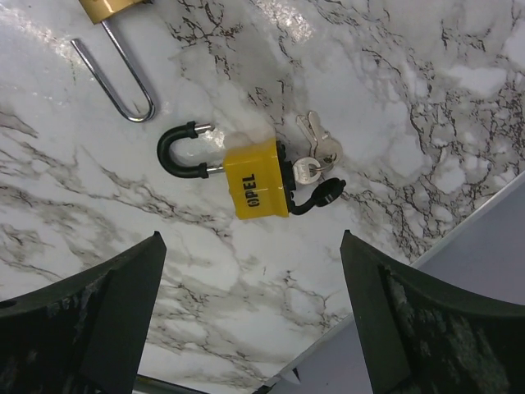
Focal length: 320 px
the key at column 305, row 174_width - 0.6 inches
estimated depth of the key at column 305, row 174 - 8.1 inches
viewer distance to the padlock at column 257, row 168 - 7.5 inches
